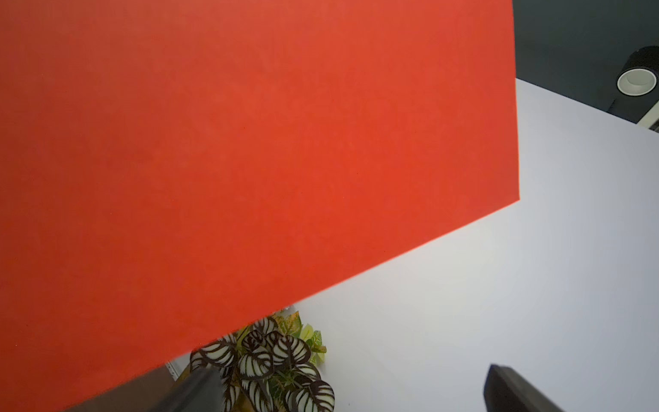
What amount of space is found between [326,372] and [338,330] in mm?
72

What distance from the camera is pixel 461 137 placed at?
0.121 m

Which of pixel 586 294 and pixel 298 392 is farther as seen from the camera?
pixel 586 294

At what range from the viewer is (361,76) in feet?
0.311

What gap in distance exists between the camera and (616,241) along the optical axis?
0.465 meters

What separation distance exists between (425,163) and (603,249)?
56.1 cm

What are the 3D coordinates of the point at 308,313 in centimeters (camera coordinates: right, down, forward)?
(-4.0, 20.6, 58.0)

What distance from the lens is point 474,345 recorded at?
46.5 cm

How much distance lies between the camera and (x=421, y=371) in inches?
18.63

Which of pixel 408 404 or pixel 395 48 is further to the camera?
pixel 408 404

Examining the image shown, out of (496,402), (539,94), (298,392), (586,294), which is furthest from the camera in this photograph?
(539,94)

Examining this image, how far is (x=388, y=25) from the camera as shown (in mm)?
97

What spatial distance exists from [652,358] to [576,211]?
23.3 centimetres

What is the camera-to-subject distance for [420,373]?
1.552 feet

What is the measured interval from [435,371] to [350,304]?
0.183m

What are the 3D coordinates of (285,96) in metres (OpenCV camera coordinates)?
(-0.012, -0.029, 0.085)

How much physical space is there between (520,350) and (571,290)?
0.128 meters

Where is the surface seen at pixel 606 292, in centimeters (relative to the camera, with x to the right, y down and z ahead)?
(44.8, 13.1, 43.6)

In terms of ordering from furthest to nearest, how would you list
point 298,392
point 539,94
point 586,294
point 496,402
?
point 539,94
point 586,294
point 298,392
point 496,402

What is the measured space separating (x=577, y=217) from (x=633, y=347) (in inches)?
8.08

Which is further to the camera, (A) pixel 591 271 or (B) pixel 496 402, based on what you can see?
(A) pixel 591 271

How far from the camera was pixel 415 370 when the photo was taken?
0.476 m

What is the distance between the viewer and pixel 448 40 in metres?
0.111
